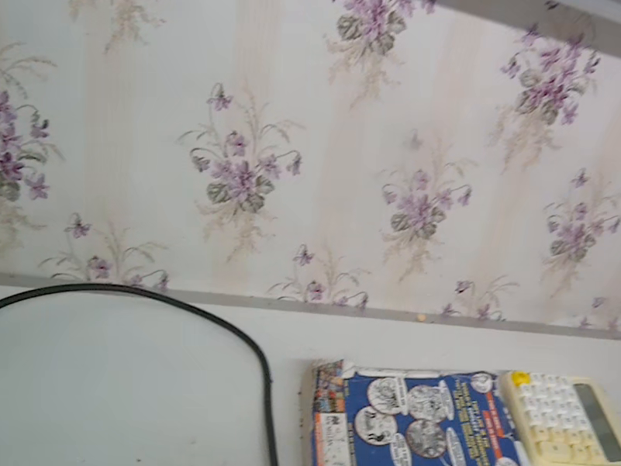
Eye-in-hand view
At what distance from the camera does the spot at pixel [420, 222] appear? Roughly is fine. 64 centimeters
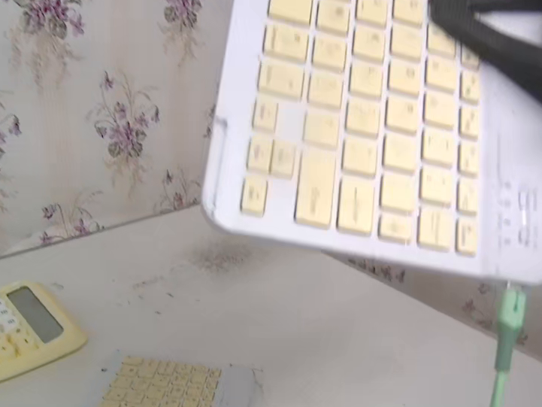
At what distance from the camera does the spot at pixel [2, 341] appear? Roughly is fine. 48 centimeters
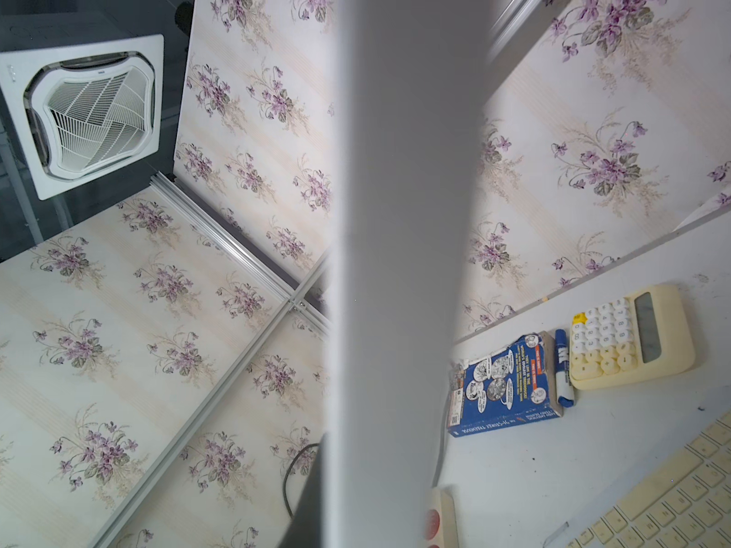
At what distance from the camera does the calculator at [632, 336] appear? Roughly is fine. 42 centimeters
